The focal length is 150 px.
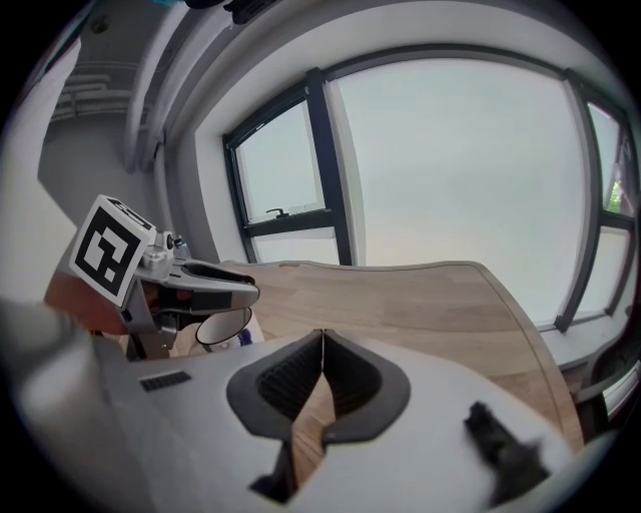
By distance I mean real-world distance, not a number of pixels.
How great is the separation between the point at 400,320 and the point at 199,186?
1.428 m

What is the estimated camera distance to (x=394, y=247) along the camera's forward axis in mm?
812

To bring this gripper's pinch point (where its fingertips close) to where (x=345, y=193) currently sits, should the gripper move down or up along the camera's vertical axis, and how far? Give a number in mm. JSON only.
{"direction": "up", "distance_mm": 380}

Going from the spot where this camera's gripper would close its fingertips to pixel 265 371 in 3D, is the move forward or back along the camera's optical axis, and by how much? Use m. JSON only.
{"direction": "back", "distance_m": 0.049}

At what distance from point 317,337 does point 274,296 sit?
33.5cm

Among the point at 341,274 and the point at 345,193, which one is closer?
the point at 341,274

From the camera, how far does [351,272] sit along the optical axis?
1.524 feet

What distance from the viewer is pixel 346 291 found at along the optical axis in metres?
0.366

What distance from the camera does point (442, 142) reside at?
1.680ft

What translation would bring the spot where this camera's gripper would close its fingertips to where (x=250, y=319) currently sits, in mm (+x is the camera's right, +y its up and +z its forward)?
(-80, -24, 60)

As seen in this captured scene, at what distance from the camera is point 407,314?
0.805ft

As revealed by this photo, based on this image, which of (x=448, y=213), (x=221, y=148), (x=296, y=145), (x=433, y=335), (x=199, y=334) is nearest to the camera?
(x=199, y=334)

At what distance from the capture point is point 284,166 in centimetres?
93.6

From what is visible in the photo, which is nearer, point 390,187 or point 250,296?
point 250,296

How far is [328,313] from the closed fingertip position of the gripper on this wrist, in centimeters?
20.0

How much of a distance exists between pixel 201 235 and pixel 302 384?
1494mm

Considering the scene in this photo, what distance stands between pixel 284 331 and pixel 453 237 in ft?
2.866

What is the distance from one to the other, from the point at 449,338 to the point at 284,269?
56.4 cm

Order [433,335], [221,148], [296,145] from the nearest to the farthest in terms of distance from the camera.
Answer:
1. [433,335]
2. [296,145]
3. [221,148]

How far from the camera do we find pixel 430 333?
0.192 meters

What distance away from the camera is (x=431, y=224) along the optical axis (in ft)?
2.226

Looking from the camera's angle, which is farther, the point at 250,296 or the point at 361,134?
the point at 361,134

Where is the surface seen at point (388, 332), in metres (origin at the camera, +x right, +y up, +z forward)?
(0.107, -0.123, 0.219)

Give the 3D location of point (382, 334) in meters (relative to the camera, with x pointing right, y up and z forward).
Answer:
(0.096, -0.126, 0.218)

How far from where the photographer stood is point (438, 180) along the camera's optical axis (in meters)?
0.590

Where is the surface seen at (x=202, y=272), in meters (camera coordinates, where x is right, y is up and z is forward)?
(-0.156, -0.021, 0.167)

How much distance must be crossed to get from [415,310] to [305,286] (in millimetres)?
286
